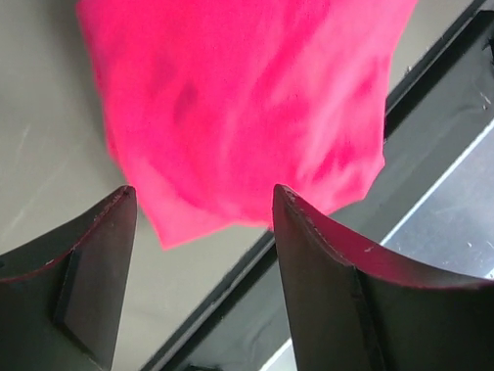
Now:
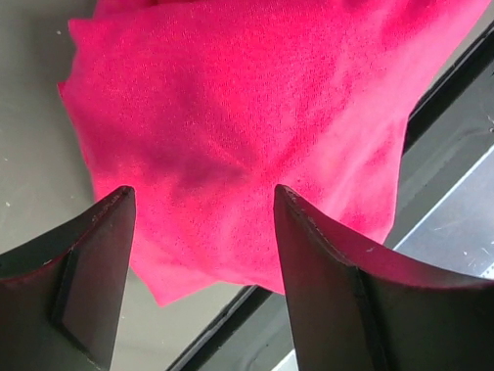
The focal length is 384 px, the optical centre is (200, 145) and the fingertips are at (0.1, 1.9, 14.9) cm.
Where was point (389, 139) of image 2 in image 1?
[374, 72]
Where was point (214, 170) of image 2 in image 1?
[213, 81]
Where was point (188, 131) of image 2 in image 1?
[185, 43]
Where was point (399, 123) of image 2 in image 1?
[383, 60]
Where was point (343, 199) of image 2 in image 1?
[333, 125]
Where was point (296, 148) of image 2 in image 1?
[284, 57]
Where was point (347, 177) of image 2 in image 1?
[335, 102]
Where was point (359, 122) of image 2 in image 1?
[341, 36]
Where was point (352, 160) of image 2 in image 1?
[338, 80]
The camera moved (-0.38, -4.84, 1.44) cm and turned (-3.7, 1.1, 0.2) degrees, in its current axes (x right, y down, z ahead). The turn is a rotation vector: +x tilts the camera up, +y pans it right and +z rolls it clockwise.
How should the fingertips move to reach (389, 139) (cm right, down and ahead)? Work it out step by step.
Same point in image 1: (374, 72)
Lens distortion: small
Without the rotation = (374, 72) rotated by (3.7, -1.1, -0.2) degrees = (367, 46)
Shift in y = 46 − 139 = -93 px
Pixels from centre = 46 − 145 = -99 px
Depth = (focal length × move down − pixels from centre × move ahead) ÷ shift = (384 × (-4.84) − (-99) × 1.44) ÷ (-93) = (-1858.56 − (-142.56)) ÷ (-93) = -1716 ÷ (-93) = 18.5 cm
Right of the camera = (x − centre x) × depth ÷ focal length = (389 − 200) × 18.5 ÷ 384 = 9.1 cm
Down from the camera = (y − centre y) × depth ÷ focal length = (139 − 145) × 18.5 ÷ 384 = -0.3 cm
Offset = (right, down, depth) − fingertips = (9.1, -0.3, 18.5) − (0.1, 1.9, 14.9) = (9.0, -2.2, 3.6) cm
Would the fingertips close on that exact spot? no
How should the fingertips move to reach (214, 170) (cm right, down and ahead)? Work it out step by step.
Same point in image 1: (213, 81)
Lens distortion: small
Without the rotation = (213, 81) rotated by (3.7, -1.1, -0.2) degrees = (205, 55)
Shift in y = 55 − 170 = -115 px
Pixels from centre = 55 − 145 = -90 px
Depth = (focal length × move down − pixels from centre × move ahead) ÷ shift = (384 × (-4.84) − (-90) × 1.44) ÷ (-115) = (-1858.56 − (-129.6)) ÷ (-115) = -1728.96 ÷ (-115) = 15.0 cm
Right of the camera = (x − centre x) × depth ÷ focal length = (214 − 200) × 15.0 ÷ 384 = 0.5 cm
Down from the camera = (y − centre y) × depth ÷ focal length = (170 − 145) × 15.0 ÷ 384 = 1.0 cm
Offset = (right, down, depth) − fingertips = (0.5, 1.0, 15.0) − (0.1, 1.9, 14.9) = (0.4, -0.9, 0.1) cm
Would the fingertips close on that exact spot? maybe
